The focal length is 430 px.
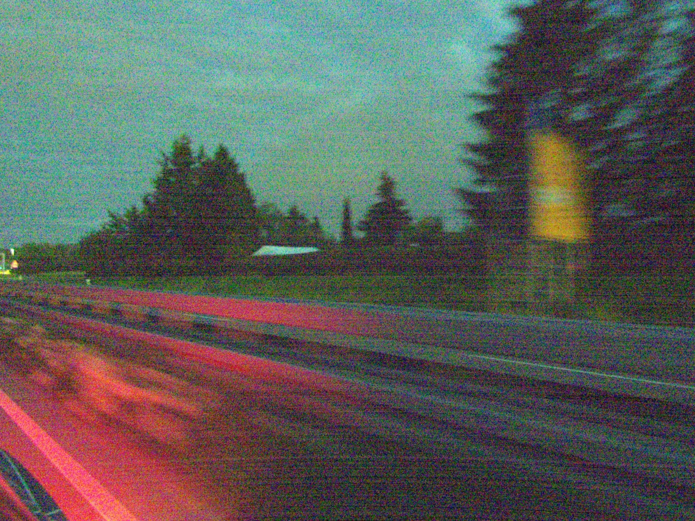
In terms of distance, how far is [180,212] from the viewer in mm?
46328

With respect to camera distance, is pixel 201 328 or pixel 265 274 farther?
pixel 265 274

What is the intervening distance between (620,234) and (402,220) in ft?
87.9

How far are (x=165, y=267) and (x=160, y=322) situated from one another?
117ft

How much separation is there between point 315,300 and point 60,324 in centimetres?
1389

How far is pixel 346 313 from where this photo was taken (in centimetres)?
1788

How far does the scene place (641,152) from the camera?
20.1 meters

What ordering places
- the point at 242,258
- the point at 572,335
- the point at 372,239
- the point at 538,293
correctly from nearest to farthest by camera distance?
the point at 572,335, the point at 538,293, the point at 242,258, the point at 372,239

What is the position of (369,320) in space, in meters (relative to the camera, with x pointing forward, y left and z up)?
(15.21, -0.76, -2.05)

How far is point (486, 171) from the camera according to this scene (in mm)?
23560

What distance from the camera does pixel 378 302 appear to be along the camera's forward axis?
1860 centimetres

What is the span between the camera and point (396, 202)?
43948mm

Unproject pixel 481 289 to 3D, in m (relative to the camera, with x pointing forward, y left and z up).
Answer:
(17.31, -5.41, -1.15)

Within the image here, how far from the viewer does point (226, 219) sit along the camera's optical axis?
38927 millimetres

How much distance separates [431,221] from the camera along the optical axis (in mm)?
31636

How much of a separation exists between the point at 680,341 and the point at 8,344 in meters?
13.8

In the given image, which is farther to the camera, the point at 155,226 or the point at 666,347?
the point at 155,226

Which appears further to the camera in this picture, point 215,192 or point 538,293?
point 215,192

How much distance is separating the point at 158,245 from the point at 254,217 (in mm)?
12289

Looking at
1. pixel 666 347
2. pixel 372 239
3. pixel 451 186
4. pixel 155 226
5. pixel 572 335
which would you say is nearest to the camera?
pixel 666 347

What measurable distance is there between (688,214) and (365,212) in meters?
30.8

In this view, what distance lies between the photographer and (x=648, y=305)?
12.7 metres

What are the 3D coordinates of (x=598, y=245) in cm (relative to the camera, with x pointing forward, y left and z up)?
(1954, -1154, 65)
